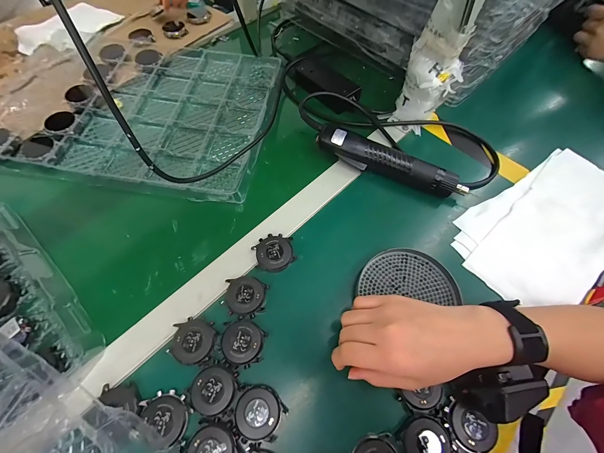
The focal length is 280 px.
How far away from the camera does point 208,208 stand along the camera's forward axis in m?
0.39

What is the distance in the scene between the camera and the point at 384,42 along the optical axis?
0.49m

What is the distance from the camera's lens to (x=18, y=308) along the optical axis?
0.32 m

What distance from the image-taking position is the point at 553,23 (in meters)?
0.59

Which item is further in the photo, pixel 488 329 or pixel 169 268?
pixel 169 268

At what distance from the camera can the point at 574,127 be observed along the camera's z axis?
1.690ft

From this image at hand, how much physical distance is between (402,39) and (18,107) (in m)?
0.64

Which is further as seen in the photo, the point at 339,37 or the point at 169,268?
the point at 339,37

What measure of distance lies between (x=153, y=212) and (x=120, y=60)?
0.33 meters

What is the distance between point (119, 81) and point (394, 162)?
1.618 ft

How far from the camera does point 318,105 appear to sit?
490 mm

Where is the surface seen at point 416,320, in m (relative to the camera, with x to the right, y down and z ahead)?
(0.100, 0.082, 0.242)

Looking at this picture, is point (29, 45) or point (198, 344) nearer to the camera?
point (198, 344)

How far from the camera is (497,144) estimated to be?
77.7cm

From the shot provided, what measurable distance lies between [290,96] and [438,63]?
9.75 inches

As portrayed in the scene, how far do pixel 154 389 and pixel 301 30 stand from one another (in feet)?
2.25

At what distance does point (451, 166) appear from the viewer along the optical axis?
17.70 inches

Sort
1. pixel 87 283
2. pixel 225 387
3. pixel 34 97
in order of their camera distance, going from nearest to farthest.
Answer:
pixel 225 387
pixel 87 283
pixel 34 97

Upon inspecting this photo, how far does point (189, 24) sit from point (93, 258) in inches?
20.40

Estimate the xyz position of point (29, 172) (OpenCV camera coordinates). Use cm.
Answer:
(-41.3, -8.1, 41.8)

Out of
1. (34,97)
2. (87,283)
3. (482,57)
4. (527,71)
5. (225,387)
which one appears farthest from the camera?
(527,71)

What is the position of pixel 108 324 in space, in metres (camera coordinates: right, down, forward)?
(-0.217, 0.110, 0.309)

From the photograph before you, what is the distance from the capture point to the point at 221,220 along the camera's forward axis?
379 millimetres
